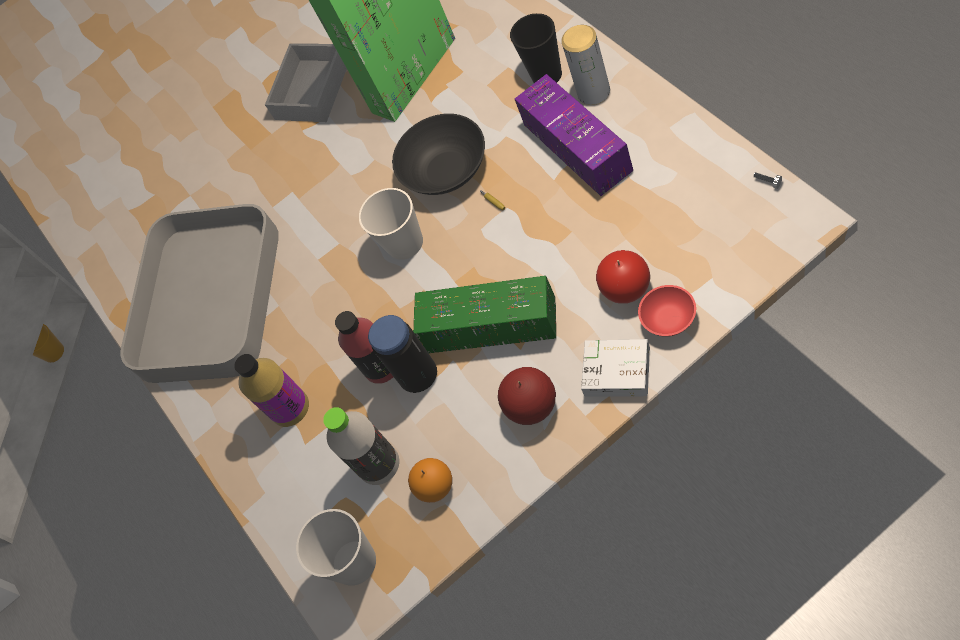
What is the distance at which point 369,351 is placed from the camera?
5.120 ft

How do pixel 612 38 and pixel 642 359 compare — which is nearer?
pixel 642 359

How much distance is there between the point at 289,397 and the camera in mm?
1598

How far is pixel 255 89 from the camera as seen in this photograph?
1997 millimetres

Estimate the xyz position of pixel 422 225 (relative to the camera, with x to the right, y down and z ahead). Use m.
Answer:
(-0.090, -0.148, 1.754)

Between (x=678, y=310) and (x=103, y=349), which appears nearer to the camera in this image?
(x=678, y=310)

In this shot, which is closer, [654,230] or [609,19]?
[654,230]

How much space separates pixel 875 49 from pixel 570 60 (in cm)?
113.5

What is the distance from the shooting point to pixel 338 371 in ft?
5.47

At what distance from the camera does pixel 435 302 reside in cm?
160.1

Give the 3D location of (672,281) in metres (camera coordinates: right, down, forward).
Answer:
(0.273, -0.055, 1.589)

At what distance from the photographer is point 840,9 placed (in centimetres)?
259.0

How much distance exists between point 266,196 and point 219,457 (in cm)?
46.4

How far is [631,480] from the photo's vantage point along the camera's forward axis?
219.2cm

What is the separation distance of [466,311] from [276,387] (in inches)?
11.27

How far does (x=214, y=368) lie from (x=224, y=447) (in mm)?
122

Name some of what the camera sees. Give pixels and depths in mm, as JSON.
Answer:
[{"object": "jar", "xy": [402, 353], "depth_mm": 1512}, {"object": "tray", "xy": [306, 83], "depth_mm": 1965}]

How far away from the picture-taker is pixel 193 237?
1.87 metres
